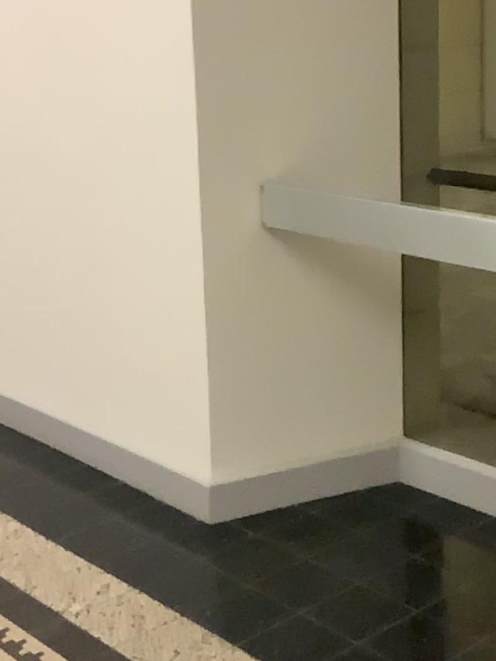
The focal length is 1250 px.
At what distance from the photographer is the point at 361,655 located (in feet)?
9.41

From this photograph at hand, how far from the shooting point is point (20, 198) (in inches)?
166

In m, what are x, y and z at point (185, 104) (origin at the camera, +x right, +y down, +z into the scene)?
(-0.17, -0.61, 3.35)

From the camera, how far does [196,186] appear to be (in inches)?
134

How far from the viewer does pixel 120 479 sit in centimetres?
391

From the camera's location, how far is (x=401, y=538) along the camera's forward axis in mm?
3441

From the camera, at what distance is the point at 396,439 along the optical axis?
3.88 meters

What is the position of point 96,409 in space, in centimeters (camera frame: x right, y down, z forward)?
(-47, 25, 405)

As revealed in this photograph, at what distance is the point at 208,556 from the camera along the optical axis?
339 centimetres

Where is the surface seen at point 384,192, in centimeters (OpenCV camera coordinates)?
(39, -40, 358)

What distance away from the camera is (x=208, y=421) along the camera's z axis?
3583 mm

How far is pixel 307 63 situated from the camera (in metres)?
3.46
